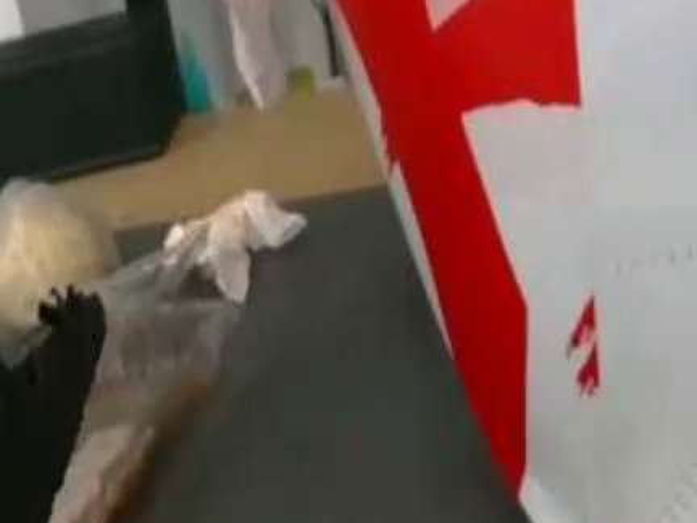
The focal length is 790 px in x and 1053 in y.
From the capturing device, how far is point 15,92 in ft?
2.50

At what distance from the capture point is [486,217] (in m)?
0.24

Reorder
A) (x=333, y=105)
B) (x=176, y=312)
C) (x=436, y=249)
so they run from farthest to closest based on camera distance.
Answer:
(x=333, y=105), (x=176, y=312), (x=436, y=249)

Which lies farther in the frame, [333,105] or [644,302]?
[333,105]

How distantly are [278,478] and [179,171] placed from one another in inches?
16.02

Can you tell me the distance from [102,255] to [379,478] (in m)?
0.27

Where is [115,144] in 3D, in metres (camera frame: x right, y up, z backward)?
(-0.229, 0.085, -0.782)

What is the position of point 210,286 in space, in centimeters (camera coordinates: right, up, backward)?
(-8.8, -1.3, -50.6)

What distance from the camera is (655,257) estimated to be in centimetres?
21.9

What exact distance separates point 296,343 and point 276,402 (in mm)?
46

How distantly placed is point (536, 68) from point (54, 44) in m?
0.68

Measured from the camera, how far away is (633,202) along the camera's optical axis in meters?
0.22

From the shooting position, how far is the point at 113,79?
762mm

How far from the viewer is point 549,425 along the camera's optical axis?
243mm

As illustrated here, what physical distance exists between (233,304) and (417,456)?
17.8 cm

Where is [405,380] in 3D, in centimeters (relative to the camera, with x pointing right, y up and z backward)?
(3.0, -4.6, -40.1)

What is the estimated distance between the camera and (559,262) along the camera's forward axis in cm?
22.6

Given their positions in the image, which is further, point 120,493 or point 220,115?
point 220,115

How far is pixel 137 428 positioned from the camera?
38.7cm

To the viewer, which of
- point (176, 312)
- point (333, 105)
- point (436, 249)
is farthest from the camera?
point (333, 105)

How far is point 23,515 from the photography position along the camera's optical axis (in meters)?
0.10

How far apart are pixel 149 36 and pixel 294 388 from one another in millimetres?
477

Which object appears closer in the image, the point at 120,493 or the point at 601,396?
the point at 601,396
